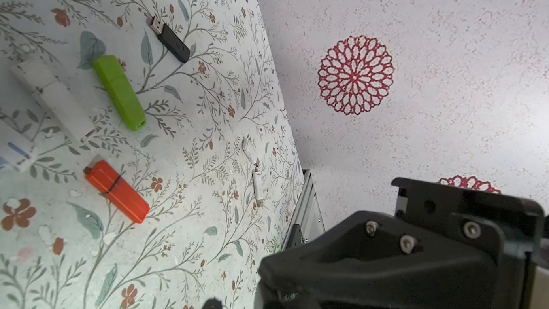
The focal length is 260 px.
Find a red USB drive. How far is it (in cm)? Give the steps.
Pixel: (101, 176)
Edge pixels: (92, 167), (146, 216)
Size in pixels = √((146 - 92)² + (216 - 167)²) = 73 px
Physical size ≈ 5.2 cm
Distance = focal length × physical size / size in pixels = 260 × 5.2 / 73 = 18.5 cm
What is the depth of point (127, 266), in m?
0.199
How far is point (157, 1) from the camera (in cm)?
26.7
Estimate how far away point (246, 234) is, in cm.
36.4
